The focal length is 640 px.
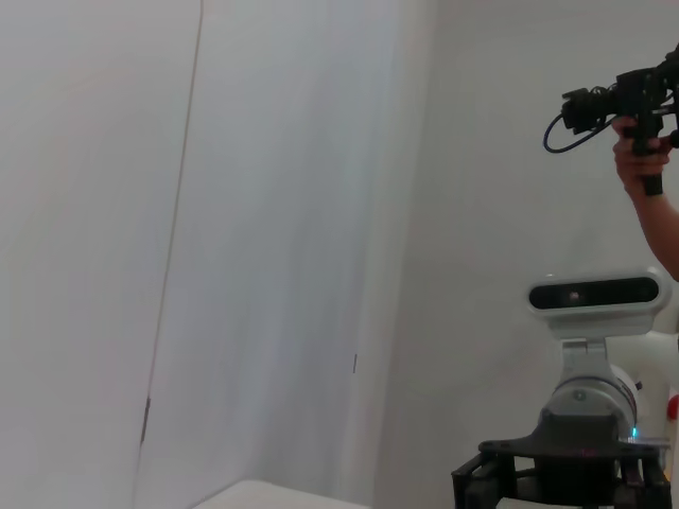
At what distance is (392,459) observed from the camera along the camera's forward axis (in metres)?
1.52

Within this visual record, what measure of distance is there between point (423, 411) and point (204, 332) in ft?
3.01

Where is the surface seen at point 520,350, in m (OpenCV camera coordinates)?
(0.422, 0.209, 1.461)

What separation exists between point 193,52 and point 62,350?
30.2 cm

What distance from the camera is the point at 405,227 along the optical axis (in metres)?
1.51

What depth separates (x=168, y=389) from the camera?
0.67 m

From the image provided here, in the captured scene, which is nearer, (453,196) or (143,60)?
(143,60)

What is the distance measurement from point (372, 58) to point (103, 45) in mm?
689

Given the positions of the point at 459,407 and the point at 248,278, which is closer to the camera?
the point at 248,278

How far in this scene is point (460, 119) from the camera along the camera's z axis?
5.020 ft

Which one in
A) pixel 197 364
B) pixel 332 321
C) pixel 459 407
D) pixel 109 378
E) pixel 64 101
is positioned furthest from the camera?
pixel 459 407

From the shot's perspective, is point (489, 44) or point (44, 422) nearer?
point (44, 422)

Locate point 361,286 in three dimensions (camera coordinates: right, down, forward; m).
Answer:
(0.055, 0.057, 1.244)

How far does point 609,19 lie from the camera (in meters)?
1.46

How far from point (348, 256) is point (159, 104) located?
599 mm

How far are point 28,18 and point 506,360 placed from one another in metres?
1.25

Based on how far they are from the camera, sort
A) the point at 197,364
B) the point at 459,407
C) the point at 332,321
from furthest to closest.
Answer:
1. the point at 459,407
2. the point at 332,321
3. the point at 197,364

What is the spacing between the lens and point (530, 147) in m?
1.49

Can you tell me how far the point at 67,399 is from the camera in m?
0.53

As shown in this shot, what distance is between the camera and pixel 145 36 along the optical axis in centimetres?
55.4

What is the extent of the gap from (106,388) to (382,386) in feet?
3.27

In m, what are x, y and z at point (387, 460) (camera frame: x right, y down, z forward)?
(0.129, 0.478, 1.526)

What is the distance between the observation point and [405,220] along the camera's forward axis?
149.7 cm
